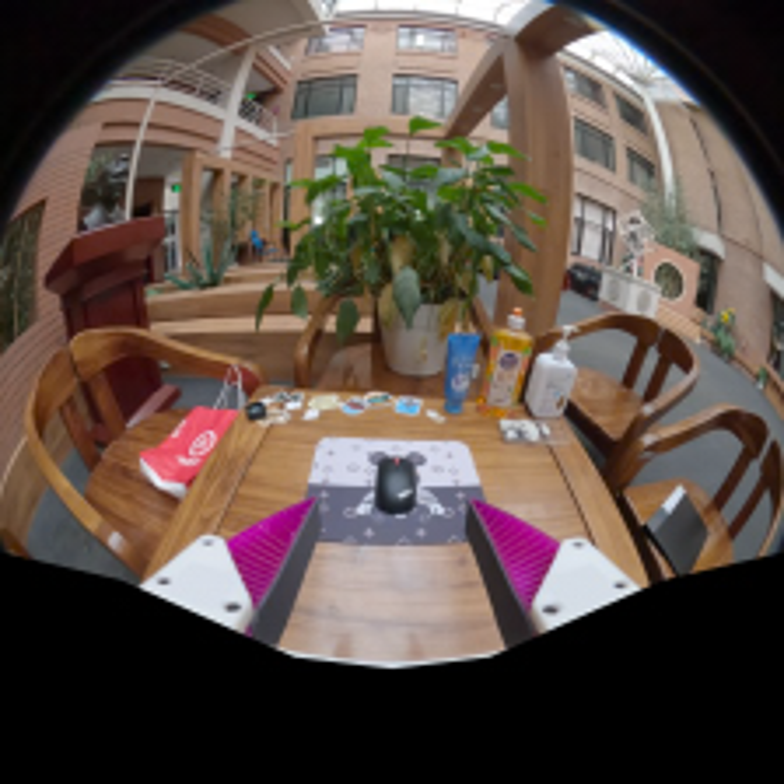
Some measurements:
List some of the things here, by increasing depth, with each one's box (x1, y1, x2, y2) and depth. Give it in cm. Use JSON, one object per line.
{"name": "black computer mouse", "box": [374, 458, 416, 514], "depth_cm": 40.7}
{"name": "gray mouse pad", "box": [308, 438, 483, 546], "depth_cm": 45.5}
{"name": "yellow dish soap bottle", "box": [476, 308, 532, 420], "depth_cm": 53.3}
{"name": "black computer mouse", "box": [245, 402, 266, 420], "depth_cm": 54.1}
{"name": "blue tube", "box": [444, 332, 480, 413], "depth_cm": 54.7}
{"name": "white pump bottle", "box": [525, 326, 578, 416], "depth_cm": 55.1}
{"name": "red paper bag", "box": [140, 406, 238, 500], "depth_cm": 55.5}
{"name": "colorful sticker", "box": [343, 399, 368, 416], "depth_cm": 60.4}
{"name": "colorful sticker", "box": [396, 396, 424, 416], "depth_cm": 62.4}
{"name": "wooden chair", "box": [532, 312, 700, 476], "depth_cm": 95.3}
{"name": "wooden chair", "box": [294, 298, 494, 396], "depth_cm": 126.0}

